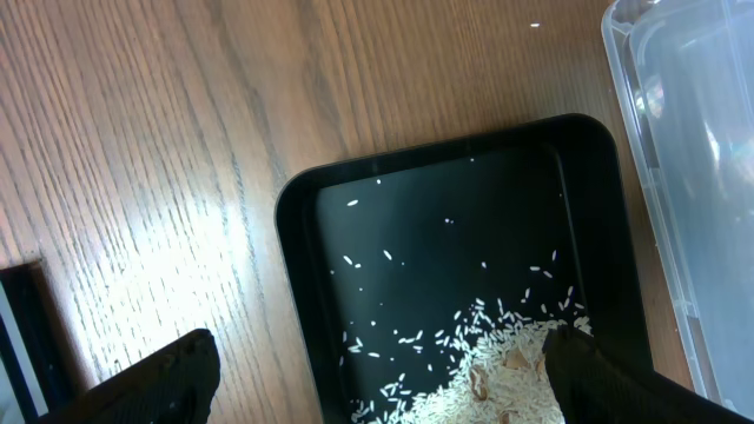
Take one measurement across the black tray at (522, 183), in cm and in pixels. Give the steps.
Real size ≈ 18.8 cm
Opposite edges: (294, 297), (629, 237)
Size in pixels = sqrt((629 - 294)^2 + (297 - 237)^2) = 340 px
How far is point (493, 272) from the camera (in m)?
0.246
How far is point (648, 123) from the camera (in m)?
0.252
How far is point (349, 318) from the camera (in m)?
0.240
